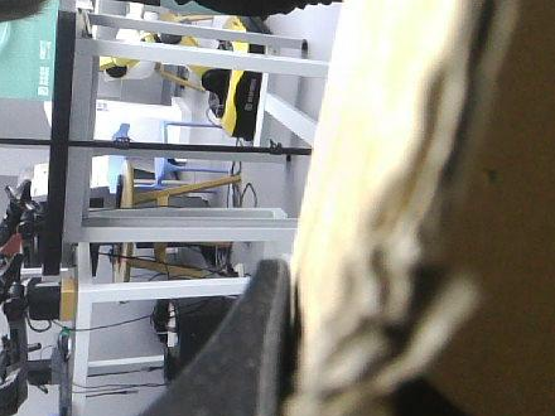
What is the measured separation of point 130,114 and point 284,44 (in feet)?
5.47

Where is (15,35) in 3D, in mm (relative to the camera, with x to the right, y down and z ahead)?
(-713, -471, 1695)

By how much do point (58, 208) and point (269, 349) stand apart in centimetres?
162.2

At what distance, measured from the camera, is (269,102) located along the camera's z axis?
2.57 metres

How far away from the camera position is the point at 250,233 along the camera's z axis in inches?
80.05

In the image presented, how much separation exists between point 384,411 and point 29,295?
71.17 inches

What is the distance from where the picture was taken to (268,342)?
8.8cm

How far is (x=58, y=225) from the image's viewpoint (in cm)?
164.3

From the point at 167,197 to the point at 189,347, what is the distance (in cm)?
126.8

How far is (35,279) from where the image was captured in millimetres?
1771

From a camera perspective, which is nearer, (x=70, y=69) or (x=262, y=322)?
(x=262, y=322)

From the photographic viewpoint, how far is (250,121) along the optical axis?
2.81 metres

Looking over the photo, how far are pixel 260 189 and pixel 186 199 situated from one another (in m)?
0.59

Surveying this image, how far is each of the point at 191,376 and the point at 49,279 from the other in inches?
71.50

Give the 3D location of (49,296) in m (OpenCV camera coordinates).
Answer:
(-0.617, 0.237, 1.763)

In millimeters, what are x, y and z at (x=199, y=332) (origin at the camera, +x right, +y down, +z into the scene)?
(-254, 405, 2124)

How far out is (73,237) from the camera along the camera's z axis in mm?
1802

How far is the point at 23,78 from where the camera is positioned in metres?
1.76

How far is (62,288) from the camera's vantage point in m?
1.76
